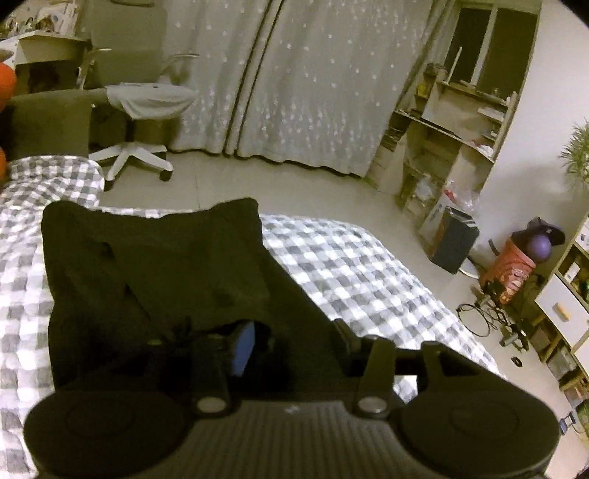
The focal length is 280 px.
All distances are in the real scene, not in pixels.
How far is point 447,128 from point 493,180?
0.64m

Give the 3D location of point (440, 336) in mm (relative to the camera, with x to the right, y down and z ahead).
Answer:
(174, 89, 280)

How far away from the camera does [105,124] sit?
43.85 inches

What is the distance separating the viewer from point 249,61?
1.31 meters

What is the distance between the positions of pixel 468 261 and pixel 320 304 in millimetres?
1706

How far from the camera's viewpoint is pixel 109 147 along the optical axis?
3.580 ft

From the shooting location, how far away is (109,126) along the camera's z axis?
1.11 m

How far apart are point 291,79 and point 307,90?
0.439 ft

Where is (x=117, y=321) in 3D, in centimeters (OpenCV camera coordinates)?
(-12.5, 4.4, 16.6)

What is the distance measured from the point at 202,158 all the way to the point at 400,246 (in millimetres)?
1292

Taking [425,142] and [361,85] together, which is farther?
[425,142]

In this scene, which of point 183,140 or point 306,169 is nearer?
point 183,140

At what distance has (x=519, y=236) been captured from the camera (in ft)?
3.72

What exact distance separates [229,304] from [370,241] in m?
0.28

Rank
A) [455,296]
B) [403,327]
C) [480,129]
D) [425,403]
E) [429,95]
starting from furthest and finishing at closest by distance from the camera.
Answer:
[429,95]
[480,129]
[455,296]
[403,327]
[425,403]

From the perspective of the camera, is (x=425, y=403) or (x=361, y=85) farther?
(x=361, y=85)

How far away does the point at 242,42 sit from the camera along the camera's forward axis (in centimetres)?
121.4

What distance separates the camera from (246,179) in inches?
59.03

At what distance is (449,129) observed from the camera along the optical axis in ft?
5.77

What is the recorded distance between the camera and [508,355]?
938mm

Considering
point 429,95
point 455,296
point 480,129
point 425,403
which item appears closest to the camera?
point 425,403

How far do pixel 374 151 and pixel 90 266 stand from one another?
2.18m

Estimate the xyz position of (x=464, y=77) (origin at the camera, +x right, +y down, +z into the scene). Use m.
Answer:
(1.409, -1.497, 1.541)
